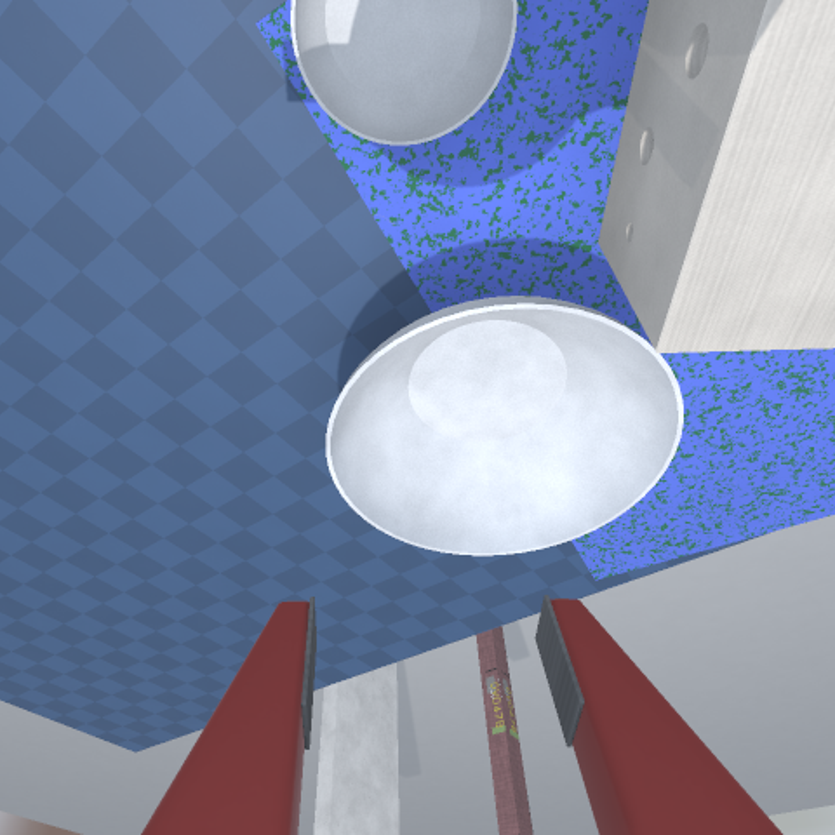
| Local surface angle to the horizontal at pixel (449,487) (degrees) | 48 |
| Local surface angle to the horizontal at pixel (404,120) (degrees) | 52 |
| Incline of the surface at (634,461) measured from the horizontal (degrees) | 61 |
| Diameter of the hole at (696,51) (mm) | 13 |
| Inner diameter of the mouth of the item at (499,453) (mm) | 142 |
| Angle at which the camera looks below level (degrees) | 48 |
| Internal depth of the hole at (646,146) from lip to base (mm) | 4 |
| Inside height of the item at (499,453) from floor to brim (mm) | 44 |
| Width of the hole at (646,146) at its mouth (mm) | 11 |
